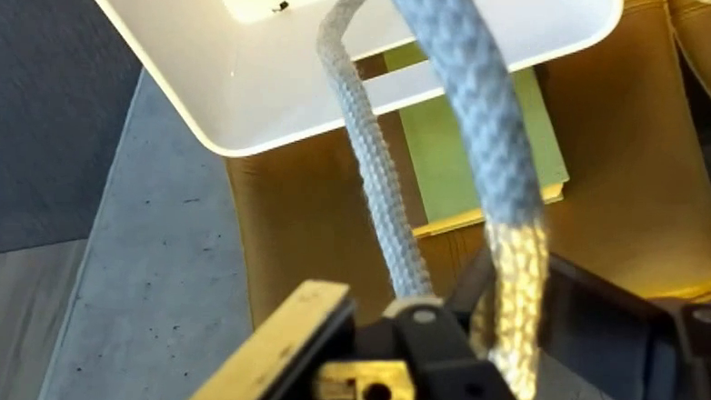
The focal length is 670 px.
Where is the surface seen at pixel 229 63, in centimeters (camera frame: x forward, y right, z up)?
(50.0, -9.2, 10.1)

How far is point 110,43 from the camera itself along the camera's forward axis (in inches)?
53.56

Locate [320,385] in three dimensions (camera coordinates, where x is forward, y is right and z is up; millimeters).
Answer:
(115, -6, -32)

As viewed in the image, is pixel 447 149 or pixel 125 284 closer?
pixel 447 149

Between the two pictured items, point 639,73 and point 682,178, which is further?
point 639,73

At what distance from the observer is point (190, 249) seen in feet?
2.675

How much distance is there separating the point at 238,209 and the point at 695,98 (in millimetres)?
408

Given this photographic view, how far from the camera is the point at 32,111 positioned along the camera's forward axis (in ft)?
4.793

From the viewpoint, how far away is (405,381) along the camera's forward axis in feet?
0.369

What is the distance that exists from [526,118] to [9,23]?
3.829 ft

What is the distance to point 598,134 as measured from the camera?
0.526m

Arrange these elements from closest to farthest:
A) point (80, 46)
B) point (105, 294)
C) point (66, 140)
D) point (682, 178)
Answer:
1. point (682, 178)
2. point (105, 294)
3. point (80, 46)
4. point (66, 140)

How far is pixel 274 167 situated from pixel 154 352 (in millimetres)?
261

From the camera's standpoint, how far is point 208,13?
524 mm

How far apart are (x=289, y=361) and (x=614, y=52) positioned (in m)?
0.520

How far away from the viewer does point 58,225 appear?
1693 mm

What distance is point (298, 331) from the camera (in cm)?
12.2

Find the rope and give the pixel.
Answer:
[466,71]
